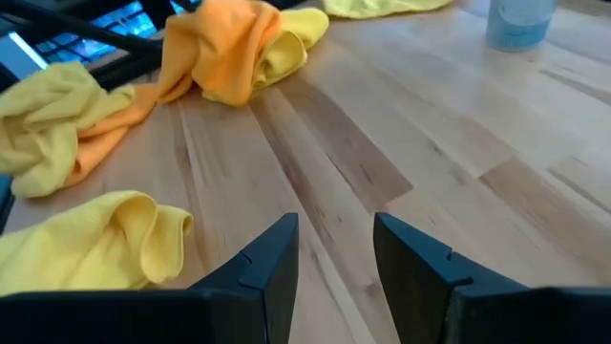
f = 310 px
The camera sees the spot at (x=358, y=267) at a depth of 0.23 m.
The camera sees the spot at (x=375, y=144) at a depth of 0.30 m.
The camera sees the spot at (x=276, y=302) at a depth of 0.07 m.
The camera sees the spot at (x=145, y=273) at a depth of 0.23 m.
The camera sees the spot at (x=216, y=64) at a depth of 0.39 m.
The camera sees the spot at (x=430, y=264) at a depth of 0.07 m.
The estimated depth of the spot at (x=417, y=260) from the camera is 0.07 m.
